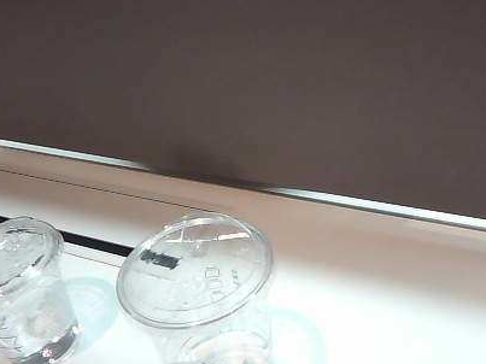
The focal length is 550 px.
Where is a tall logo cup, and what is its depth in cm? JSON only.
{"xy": [201, 318], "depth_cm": 30.2}
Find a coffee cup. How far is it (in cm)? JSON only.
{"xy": [10, 305], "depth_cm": 41.1}
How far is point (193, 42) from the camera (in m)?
0.526
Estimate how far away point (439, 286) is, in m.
0.488
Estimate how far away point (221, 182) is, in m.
0.664
